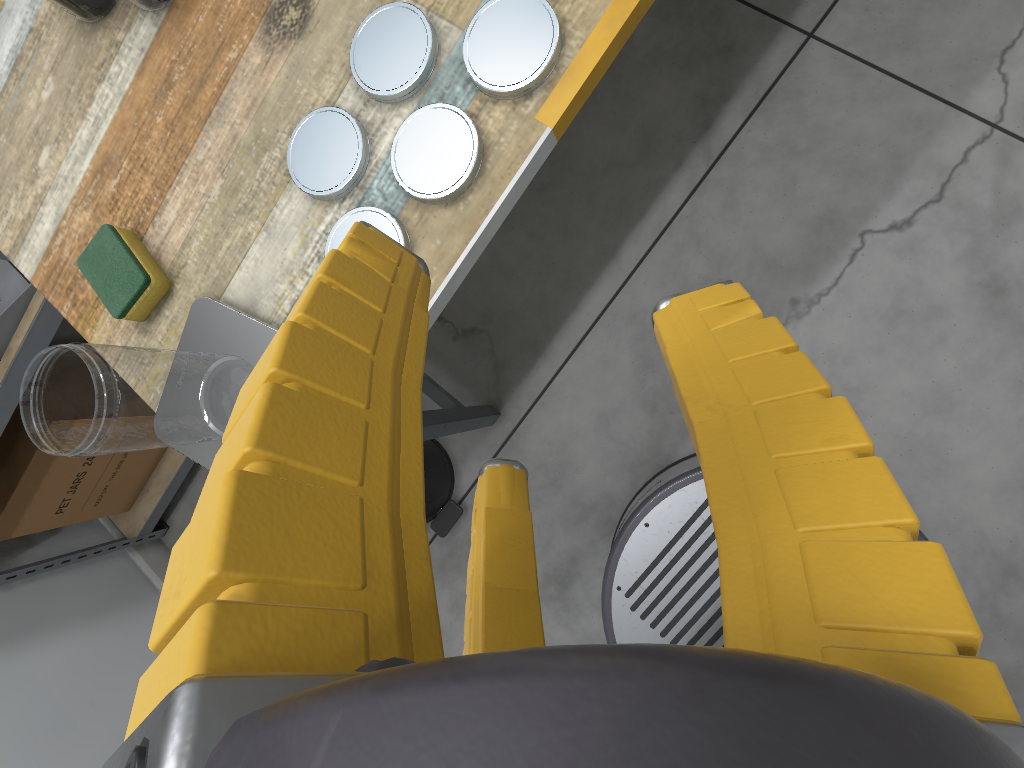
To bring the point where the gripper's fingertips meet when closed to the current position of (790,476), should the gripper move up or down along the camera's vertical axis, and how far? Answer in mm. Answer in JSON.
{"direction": "down", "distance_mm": 17}

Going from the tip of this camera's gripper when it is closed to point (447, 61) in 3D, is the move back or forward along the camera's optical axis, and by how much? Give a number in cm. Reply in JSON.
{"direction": "forward", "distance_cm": 33.6}

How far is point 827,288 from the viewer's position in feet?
3.437

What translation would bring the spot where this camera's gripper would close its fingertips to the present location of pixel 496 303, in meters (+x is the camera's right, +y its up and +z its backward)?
(-0.043, 0.201, -1.122)

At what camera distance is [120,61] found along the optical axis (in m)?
0.594

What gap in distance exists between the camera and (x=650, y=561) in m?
0.907

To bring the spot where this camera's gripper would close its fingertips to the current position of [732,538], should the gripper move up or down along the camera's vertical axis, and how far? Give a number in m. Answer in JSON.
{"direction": "down", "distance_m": 0.025}

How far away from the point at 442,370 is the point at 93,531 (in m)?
1.168

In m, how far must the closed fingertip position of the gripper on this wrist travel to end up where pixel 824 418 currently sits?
0.073

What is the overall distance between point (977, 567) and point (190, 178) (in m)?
1.460

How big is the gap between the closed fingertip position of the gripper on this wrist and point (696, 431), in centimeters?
5.6

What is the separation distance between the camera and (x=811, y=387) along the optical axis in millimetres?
84

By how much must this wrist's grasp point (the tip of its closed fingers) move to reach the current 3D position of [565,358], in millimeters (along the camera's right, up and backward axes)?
(126, 59, -1070)

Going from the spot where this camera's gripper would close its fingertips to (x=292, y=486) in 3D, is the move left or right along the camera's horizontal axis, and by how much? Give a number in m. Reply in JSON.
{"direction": "left", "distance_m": 0.028}

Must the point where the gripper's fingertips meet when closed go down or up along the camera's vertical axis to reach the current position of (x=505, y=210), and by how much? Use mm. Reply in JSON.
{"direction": "up", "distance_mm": 161}

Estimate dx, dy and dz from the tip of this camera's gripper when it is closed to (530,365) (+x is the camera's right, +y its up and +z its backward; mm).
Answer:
(42, 43, -1095)

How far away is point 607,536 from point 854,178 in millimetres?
937

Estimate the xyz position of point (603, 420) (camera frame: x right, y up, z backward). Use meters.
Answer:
(0.217, -0.087, -1.178)

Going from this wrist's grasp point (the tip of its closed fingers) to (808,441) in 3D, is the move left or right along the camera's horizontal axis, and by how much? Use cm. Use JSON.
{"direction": "right", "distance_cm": 4.1}

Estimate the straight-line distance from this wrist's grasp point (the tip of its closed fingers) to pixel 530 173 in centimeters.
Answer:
38.0
